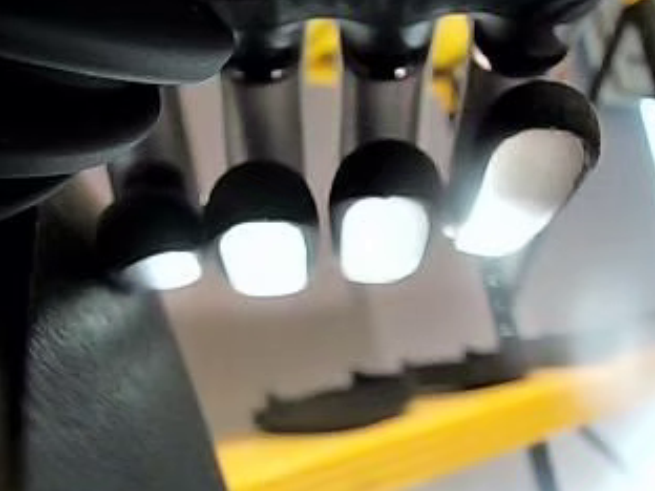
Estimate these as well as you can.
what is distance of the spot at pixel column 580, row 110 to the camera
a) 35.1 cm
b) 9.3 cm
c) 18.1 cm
b) 9.3 cm

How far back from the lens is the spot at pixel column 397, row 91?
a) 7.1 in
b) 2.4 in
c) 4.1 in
c) 4.1 in

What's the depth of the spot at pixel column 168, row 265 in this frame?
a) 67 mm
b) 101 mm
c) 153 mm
b) 101 mm

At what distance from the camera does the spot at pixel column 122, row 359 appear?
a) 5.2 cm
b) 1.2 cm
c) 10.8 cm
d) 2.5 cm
c) 10.8 cm

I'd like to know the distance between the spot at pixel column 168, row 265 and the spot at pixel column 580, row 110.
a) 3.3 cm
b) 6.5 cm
b) 6.5 cm

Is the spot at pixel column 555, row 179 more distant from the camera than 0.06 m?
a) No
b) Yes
b) Yes

